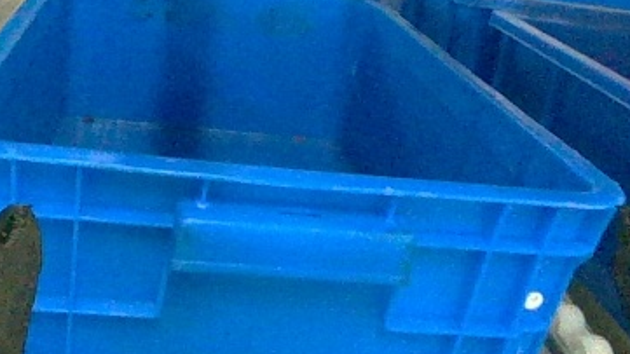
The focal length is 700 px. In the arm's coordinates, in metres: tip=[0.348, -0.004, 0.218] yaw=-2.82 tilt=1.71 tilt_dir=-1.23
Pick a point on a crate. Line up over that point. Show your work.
Crate: pixel (252, 190)
Where the gripper would land: below the image
Error right in the image ≈ 0.012 m
Error up in the image ≈ 0.171 m
Image right, in the arm's axes = (cos(yaw), sin(yaw)) = (cos(-2.82), sin(-2.82)) = (-0.949, -0.316)
Image up, in the arm's axes = (-sin(yaw), cos(yaw)) = (0.316, -0.949)
Move = error right × image right + error up × image up = 0.012 × (-0.949, -0.316) + 0.171 × (0.316, -0.949) = (0.043, -0.166) m
New position = tip + move = (0.348, -0.004) + (0.043, -0.166) = (0.391, -0.170) m
Distance to move = √(0.043² + (-0.166)²) = 0.171 m
Lined up already (within 0.02 m)? 0.171 ≥ 0.02, so no
